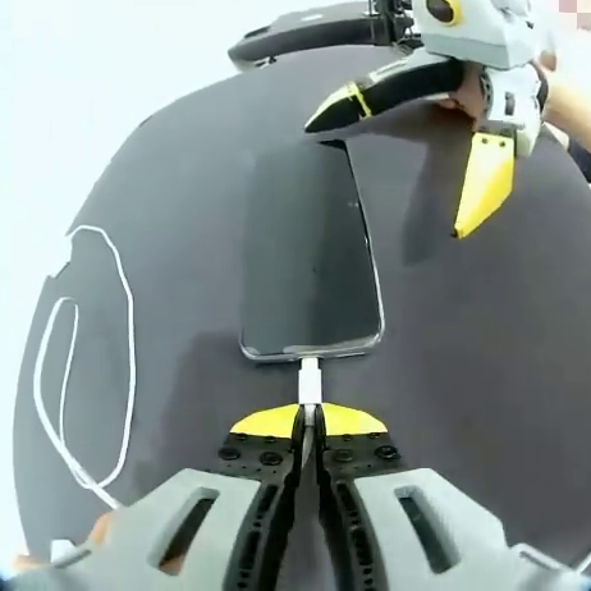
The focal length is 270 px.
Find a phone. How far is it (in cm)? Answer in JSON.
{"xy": [311, 303], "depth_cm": 14.9}
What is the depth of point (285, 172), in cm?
20.8
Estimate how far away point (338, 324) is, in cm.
13.8
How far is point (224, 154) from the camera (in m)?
0.253
